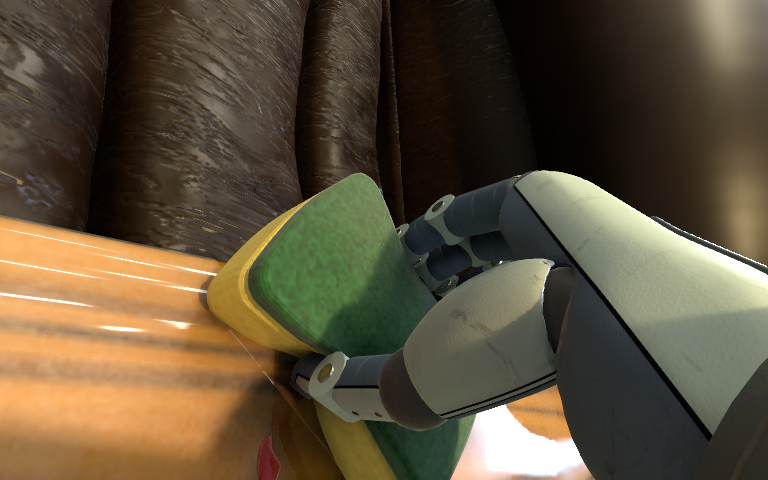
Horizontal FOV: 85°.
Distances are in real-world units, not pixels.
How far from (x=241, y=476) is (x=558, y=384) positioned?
8.8 cm

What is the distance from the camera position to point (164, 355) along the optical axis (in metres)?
0.110

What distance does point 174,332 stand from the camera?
114mm

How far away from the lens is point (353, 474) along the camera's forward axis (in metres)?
0.133

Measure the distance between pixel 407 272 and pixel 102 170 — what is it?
322 millimetres

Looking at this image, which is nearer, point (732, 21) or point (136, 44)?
point (136, 44)

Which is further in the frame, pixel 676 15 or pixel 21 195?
pixel 676 15

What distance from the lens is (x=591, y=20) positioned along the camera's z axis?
0.504 metres

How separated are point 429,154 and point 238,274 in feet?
2.007

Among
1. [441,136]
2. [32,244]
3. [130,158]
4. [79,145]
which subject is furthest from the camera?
[441,136]

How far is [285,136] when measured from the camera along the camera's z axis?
1.601ft

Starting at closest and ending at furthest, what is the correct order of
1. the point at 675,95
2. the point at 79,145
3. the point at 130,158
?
1. the point at 79,145
2. the point at 130,158
3. the point at 675,95

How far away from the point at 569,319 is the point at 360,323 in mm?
69

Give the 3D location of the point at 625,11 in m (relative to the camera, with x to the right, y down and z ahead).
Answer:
(0.275, -0.260, 0.481)

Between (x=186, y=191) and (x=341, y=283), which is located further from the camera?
(x=186, y=191)

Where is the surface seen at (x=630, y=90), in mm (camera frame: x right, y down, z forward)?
(261, -158, 447)

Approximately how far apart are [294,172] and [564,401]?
449 mm

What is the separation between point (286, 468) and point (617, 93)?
49.0 cm

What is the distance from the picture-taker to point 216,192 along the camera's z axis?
0.376 meters

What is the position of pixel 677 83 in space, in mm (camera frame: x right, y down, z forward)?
(296, -158, 427)

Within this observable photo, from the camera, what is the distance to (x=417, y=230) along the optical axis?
155 millimetres

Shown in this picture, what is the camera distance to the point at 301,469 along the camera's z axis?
0.126m

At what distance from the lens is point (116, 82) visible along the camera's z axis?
1.257 feet
